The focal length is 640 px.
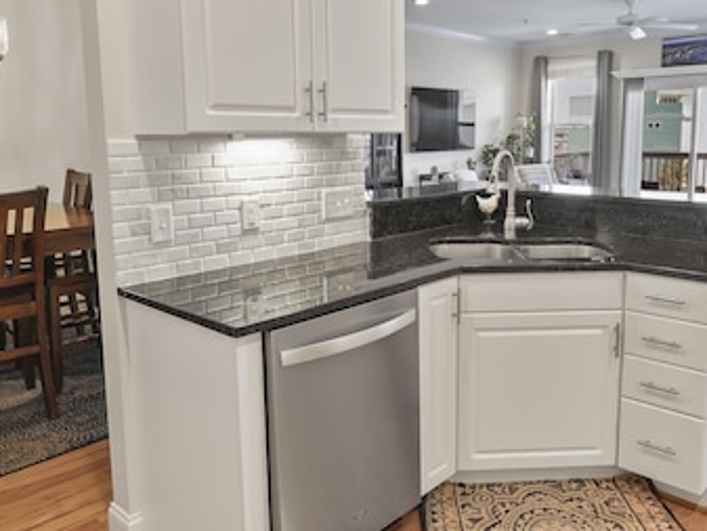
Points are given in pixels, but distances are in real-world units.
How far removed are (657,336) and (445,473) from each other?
913mm

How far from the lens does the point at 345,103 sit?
226 cm

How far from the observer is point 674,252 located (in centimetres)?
241

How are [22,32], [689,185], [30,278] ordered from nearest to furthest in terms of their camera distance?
[30,278] → [22,32] → [689,185]

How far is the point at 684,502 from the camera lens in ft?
7.70

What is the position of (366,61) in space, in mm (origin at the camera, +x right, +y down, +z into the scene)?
(51, -743, 2304)

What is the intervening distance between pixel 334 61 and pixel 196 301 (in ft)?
3.09

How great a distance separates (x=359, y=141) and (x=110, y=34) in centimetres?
111

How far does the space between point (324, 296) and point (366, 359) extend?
239 mm

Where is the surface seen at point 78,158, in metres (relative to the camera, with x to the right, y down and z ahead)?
(-2.10, -0.84, 5.11)

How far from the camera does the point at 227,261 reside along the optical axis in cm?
233

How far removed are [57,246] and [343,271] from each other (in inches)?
72.0

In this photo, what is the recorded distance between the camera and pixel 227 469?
1.80m

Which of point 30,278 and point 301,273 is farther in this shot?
point 30,278

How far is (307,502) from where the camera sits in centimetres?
190

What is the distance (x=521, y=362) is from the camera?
235 cm

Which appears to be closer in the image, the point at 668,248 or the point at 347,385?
the point at 347,385

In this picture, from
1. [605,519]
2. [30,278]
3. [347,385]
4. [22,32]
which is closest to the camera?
[347,385]

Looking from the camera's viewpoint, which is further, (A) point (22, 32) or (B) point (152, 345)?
(A) point (22, 32)

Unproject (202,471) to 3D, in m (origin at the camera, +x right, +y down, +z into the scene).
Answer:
(-0.42, 0.58, 1.91)

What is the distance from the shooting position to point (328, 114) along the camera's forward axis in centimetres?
221

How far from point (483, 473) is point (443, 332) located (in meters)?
0.65

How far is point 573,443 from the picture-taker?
242 centimetres
